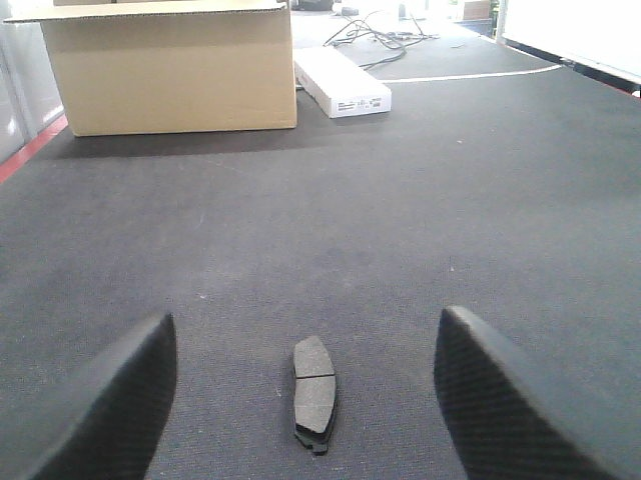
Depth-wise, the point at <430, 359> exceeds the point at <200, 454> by 72 mm.
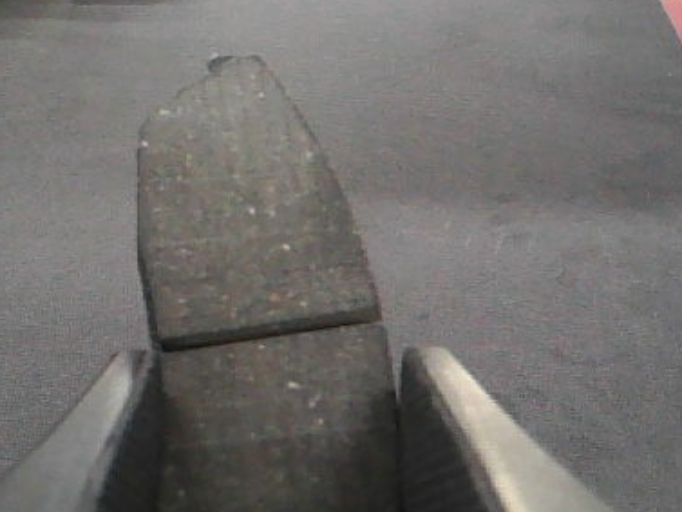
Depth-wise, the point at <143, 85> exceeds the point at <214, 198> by 688 mm.
